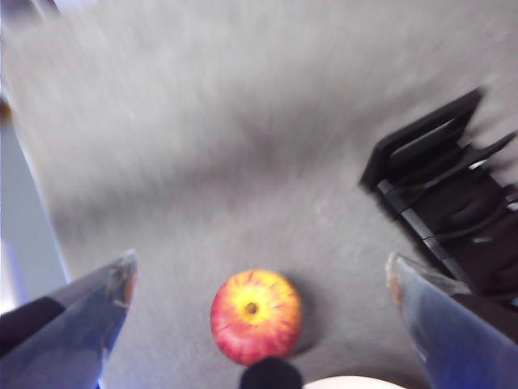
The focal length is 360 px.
Question: 20 cm of clearance, enough for the apple seen at x=257, y=314? Reply YES or NO.
Answer: YES

Question: Please tell me the depth of the apple seen at x=257, y=314 as seen from the camera. Report lengths in centimetres. Roughly is fine.
Answer: 27 cm

